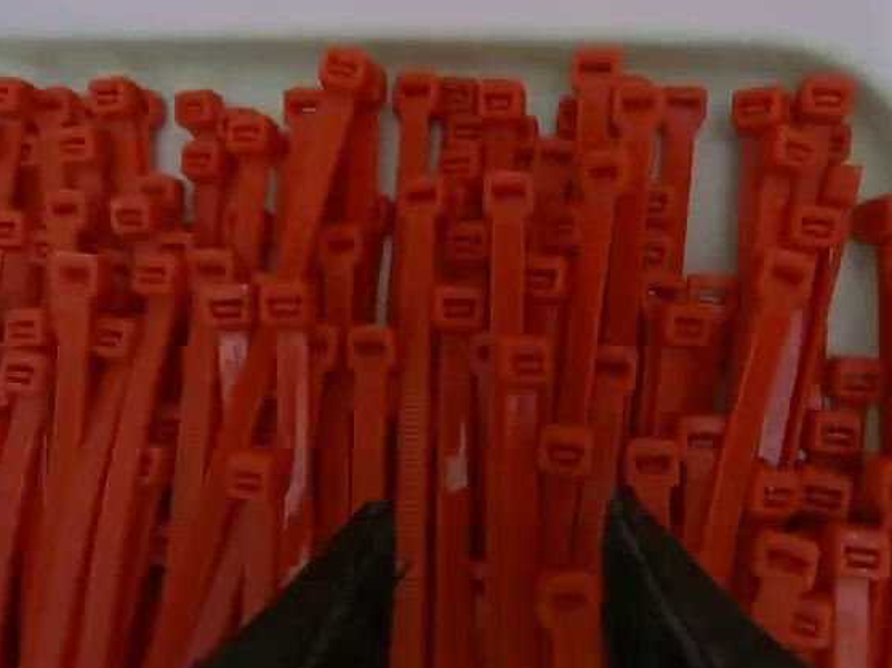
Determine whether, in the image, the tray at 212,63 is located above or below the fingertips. above
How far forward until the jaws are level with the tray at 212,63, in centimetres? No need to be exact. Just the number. 8
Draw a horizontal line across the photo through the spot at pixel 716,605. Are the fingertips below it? no
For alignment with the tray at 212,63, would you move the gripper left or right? left
